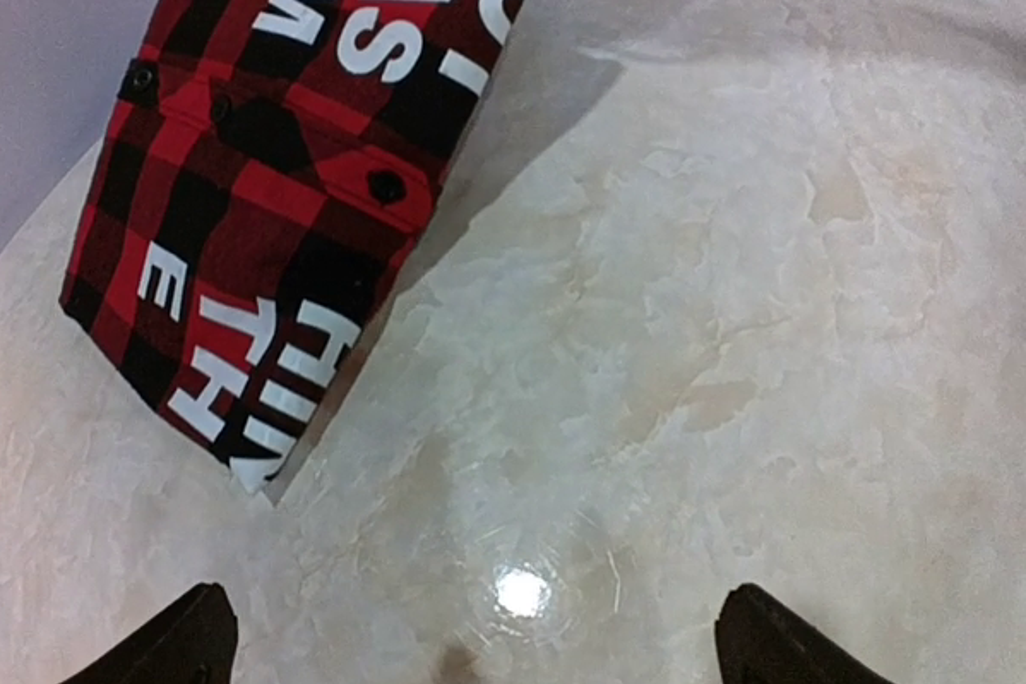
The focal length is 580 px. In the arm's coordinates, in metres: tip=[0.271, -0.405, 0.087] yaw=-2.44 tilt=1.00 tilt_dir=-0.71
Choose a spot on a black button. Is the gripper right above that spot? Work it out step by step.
Black button: pixel (384, 182)
Spot straight below the gripper: (539, 636)
Error right in the picture ≈ -0.042 m
Error up in the picture ≈ 0.150 m
Picture right, in the arm's axes = (cos(yaw), sin(yaw)) = (cos(-2.44), sin(-2.44)) = (-0.764, -0.645)
Picture up, in the arm's axes = (-sin(yaw), cos(yaw)) = (0.645, -0.764)
Move = error right × picture right + error up × picture up = -0.042 × (-0.764, -0.645) + 0.150 × (0.645, -0.764) = (0.129, -0.088) m
Goal = tip + move = (0.271, -0.405) + (0.129, -0.088) = (0.400, -0.493) m
Length of the move = √(0.129² + (-0.088)²) = 0.156 m
Lined up (within 0.02 m)? 0.156 ≥ 0.02, so no
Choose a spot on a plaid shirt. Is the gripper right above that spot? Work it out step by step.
Plaid shirt: pixel (309, 78)
Spot straight below the gripper: (539, 636)
Error right in the picture ≈ -0.069 m
Error up in the picture ≈ 0.191 m
Picture right, in the arm's axes = (cos(yaw), sin(yaw)) = (cos(-2.44), sin(-2.44)) = (-0.764, -0.645)
Picture up, in the arm's axes = (-sin(yaw), cos(yaw)) = (0.645, -0.764)
Move = error right × picture right + error up × picture up = -0.069 × (-0.764, -0.645) + 0.191 × (0.645, -0.764) = (0.176, -0.101) m
Goal = tip + move = (0.271, -0.405) + (0.176, -0.101) = (0.447, -0.506) m
Length of the move = √(0.176² + (-0.101)²) = 0.203 m
Lined up (within 0.02 m)? 0.203 ≥ 0.02, so no
